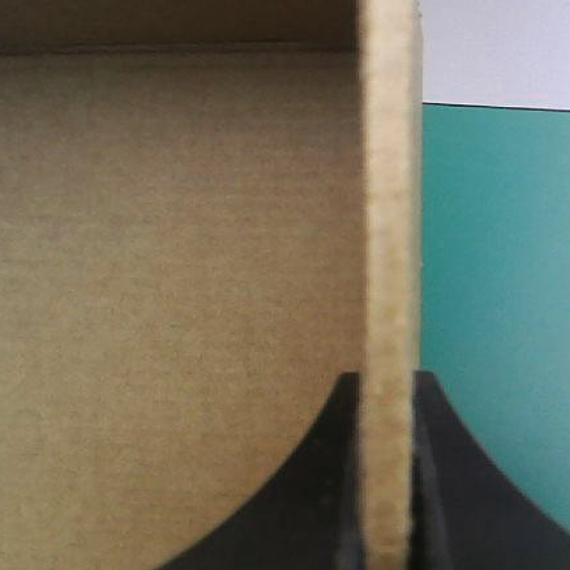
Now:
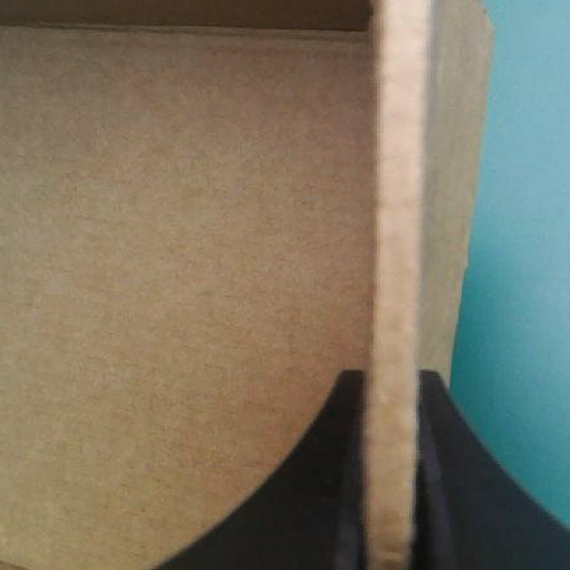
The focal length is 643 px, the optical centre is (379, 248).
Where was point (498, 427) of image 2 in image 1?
hidden
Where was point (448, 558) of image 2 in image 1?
on the gripper
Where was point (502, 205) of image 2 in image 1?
[495, 373]
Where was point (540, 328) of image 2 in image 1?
[518, 473]
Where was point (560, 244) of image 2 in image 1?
[536, 407]
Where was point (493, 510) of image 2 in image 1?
on the gripper
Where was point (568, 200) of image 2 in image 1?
[544, 373]
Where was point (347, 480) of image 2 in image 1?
on the gripper
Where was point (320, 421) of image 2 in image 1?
on the gripper
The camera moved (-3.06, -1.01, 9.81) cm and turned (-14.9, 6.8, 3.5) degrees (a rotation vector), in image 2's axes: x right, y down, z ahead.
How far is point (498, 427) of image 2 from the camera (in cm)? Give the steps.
In image 1: hidden, so can't triangulate
Depth ≈ 25.6 cm
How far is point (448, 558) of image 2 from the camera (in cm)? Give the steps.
In image 1: it moves with the camera, so can't triangulate
Depth ≈ 6.5 cm
